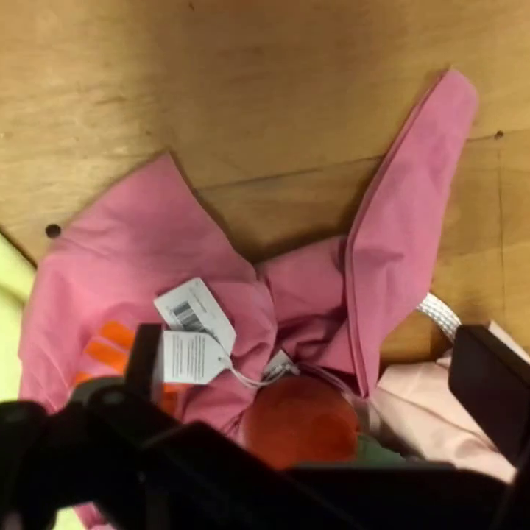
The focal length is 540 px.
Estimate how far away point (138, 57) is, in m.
0.32
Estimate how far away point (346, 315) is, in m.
0.34
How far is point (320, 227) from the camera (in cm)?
35.1
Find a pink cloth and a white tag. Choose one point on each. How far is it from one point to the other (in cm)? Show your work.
Pink cloth: pixel (144, 241), depth ≈ 32.4 cm
White tag: pixel (196, 359), depth ≈ 30.5 cm
Offset in the image plane ≈ 7.5 cm
Depth offset = 32.4 - 30.5 = 1.9 cm
Total distance = √(offset in the image plane² + depth offset²) = √(7.5² + 1.9²) = 7.7 cm
